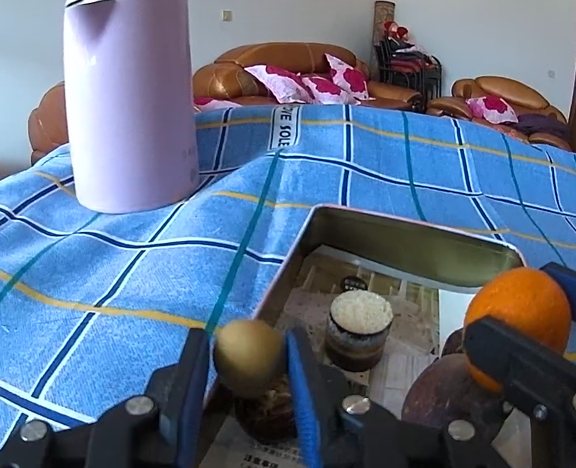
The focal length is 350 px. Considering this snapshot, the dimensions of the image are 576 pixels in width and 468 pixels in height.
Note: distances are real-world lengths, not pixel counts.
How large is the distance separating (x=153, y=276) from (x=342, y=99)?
2.521m

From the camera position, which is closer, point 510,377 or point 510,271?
point 510,377

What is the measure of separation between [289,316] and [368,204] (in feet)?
0.579

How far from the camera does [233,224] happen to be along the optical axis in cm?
28.5

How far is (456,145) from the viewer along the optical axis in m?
0.417

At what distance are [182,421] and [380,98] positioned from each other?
131.08 inches

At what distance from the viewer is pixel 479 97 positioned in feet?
9.810

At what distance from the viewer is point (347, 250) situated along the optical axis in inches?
9.98

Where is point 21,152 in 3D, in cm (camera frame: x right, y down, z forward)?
(-152.7, -50.2, 158.0)

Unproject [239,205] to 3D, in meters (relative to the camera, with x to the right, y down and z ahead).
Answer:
(-0.044, -0.026, 0.314)

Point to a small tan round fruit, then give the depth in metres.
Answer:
(247, 356), 0.108 metres

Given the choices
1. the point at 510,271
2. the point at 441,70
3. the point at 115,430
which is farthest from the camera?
the point at 441,70

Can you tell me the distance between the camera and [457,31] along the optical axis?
3.341m

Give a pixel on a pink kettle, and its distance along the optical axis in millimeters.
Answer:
[129, 98], 265 millimeters

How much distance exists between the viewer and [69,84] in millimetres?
255

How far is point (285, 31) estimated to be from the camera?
2.846 metres

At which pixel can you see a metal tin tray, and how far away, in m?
[399, 231], 0.232 m

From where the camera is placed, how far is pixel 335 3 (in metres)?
3.201

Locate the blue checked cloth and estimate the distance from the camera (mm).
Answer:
(23,294), 192 mm

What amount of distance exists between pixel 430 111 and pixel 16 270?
11.437 ft

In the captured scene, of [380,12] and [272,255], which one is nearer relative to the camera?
[272,255]
